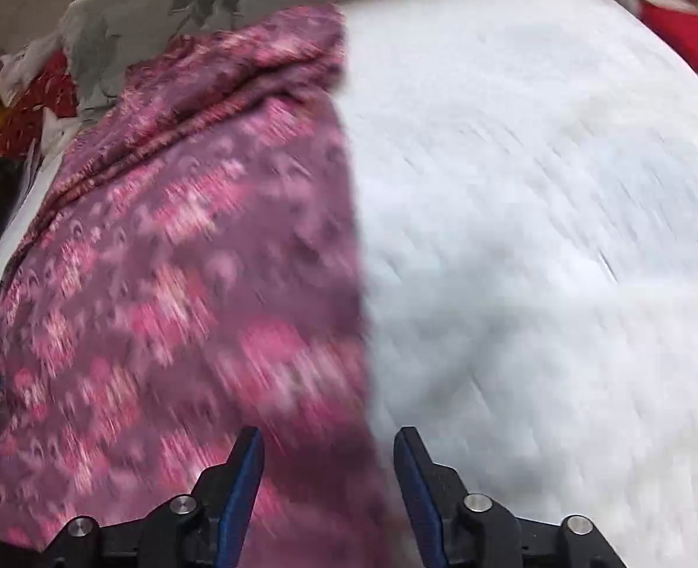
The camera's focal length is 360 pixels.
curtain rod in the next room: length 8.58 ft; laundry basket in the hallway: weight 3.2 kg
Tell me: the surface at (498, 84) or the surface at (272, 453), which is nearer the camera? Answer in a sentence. The surface at (272, 453) is closer.
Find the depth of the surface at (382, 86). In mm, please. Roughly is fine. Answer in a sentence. It's roughly 207 mm from the lens.
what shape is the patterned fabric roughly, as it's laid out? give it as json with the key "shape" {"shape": "long rectangle"}
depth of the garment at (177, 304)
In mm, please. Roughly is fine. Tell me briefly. Around 175 mm.
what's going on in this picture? a two-fingered gripper is hovering over a purple-pink floral cloth that's laid out on a white surface, with some other fabrics bunched up in the background.
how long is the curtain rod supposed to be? 8.58 ft
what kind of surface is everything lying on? it's a pale, whitish surface with faint grey marks.
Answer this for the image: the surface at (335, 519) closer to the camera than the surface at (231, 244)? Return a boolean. true
